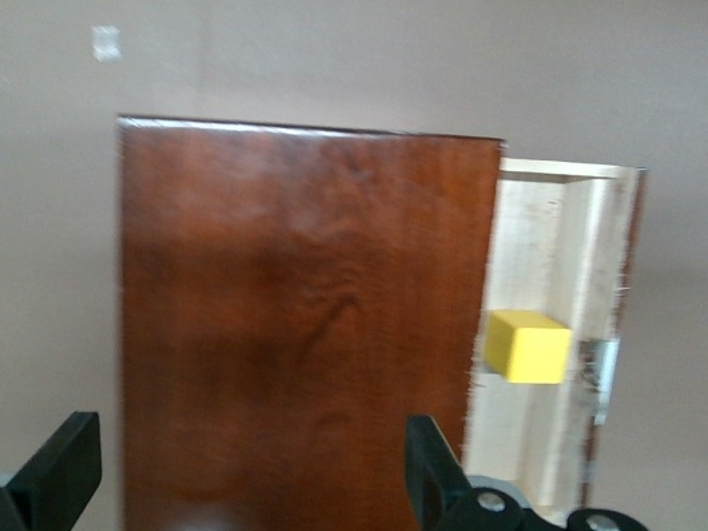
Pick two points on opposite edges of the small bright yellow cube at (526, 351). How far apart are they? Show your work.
Physical span ≈ 6.3 cm
Endpoints: (522, 383), (532, 311)
Span in pixels = √((532 - 522)² + (383 - 311)²) = 73 px
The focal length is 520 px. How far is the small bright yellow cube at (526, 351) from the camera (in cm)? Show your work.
Distance from the camera = focal length · physical span / span in pixels = 520 · 6.3 / 73 = 44.9 cm
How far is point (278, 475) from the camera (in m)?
0.378
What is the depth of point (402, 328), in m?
0.367
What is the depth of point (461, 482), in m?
0.116
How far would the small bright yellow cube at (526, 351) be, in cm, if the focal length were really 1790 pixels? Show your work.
Distance from the camera = focal length · physical span / span in pixels = 1790 · 6.3 / 73 = 154.5 cm
